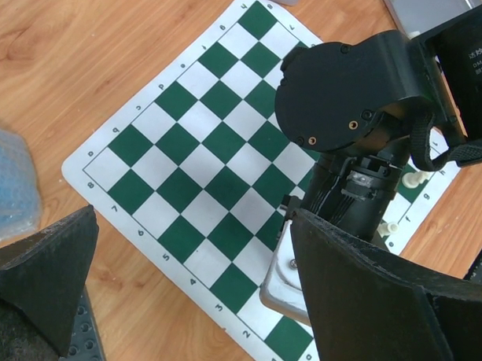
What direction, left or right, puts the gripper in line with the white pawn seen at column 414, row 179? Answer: right
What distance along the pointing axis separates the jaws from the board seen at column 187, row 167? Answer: about 16.3 cm
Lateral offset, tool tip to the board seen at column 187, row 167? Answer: left by 1.0 cm
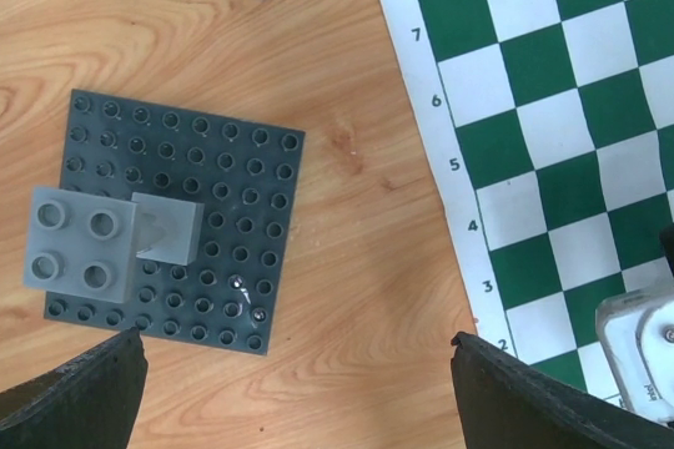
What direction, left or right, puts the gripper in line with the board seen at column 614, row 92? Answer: right
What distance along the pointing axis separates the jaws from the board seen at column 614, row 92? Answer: about 19.5 cm
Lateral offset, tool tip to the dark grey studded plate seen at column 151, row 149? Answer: left by 8.1 cm
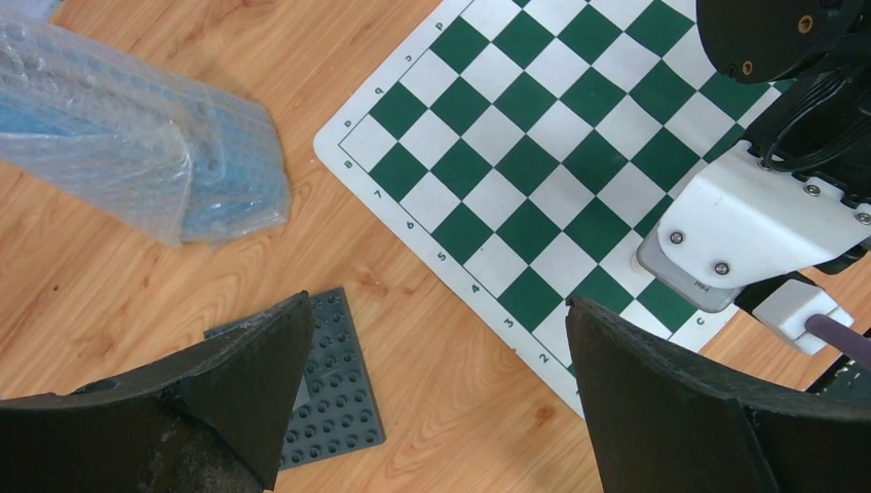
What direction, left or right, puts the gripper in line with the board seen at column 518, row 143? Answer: right
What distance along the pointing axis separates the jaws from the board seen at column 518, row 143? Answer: about 20.9 cm
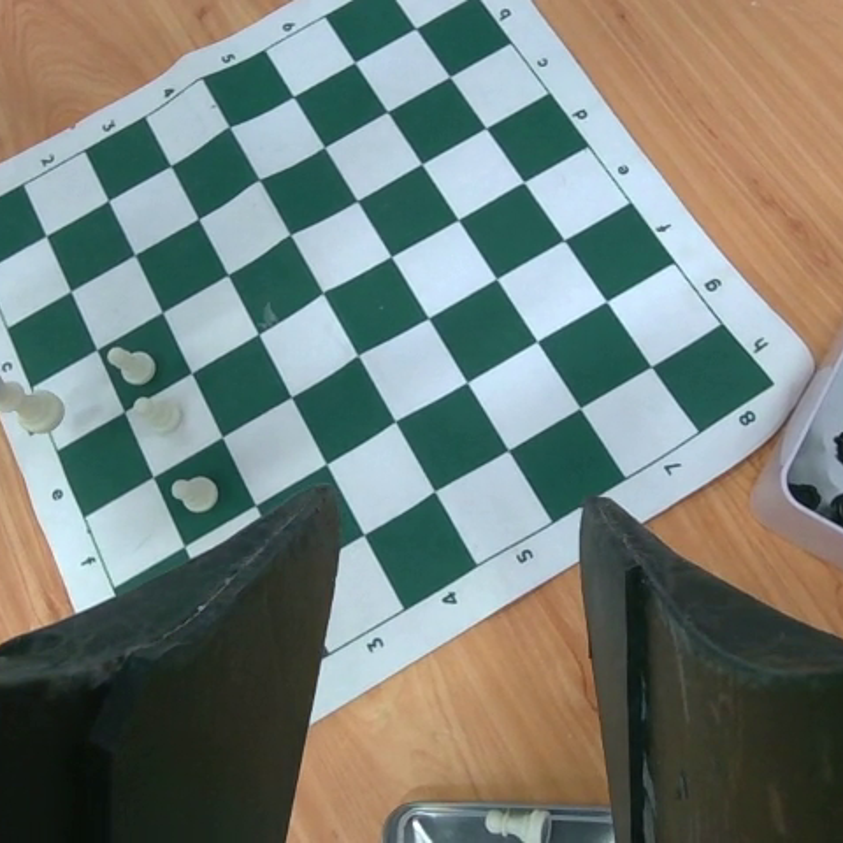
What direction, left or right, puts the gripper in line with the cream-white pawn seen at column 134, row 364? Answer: left
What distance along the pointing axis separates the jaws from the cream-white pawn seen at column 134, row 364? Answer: about 16.2 cm
